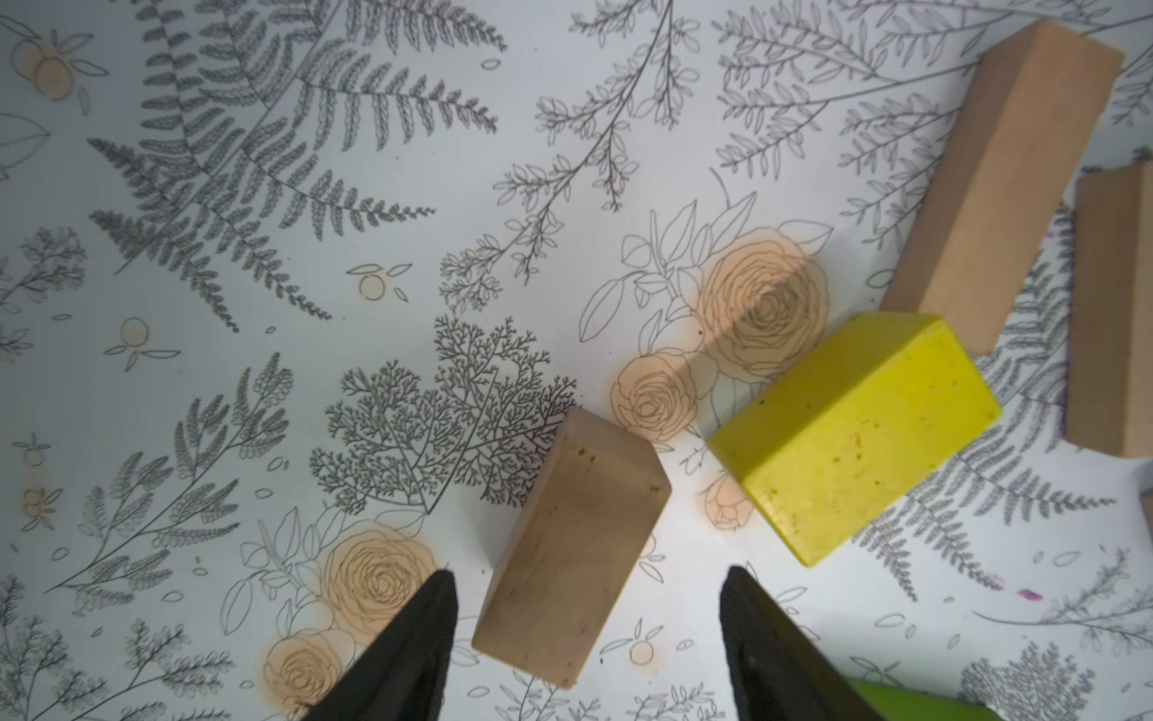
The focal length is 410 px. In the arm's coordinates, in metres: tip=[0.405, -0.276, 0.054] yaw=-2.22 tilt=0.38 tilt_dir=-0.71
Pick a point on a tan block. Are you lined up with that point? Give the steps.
Tan block: at (571, 548)
Spot straight below the gripper: (582, 566)
Gap right in the picture: about -0.002 m
Gap up in the picture: about 0.005 m
Picture right, in the arm's axes = (cos(yaw), sin(yaw)) = (cos(-2.22), sin(-2.22)) = (-0.605, -0.797)
Picture up, in the arm's axes = (-sin(yaw), cos(yaw)) = (0.797, -0.605)
Move = gap right * picture right + gap up * picture up = -0.002 * (-0.605, -0.797) + 0.005 * (0.797, -0.605) = (0.005, -0.001) m
Target = tip + move = (0.405, -0.276) + (0.005, -0.001) = (0.410, -0.277) m
Distance to move = sqrt(0.005^2 + (-0.001)^2) = 0.005 m
Lined up (within 0.02 m)? 0.005 < 0.02, so yes
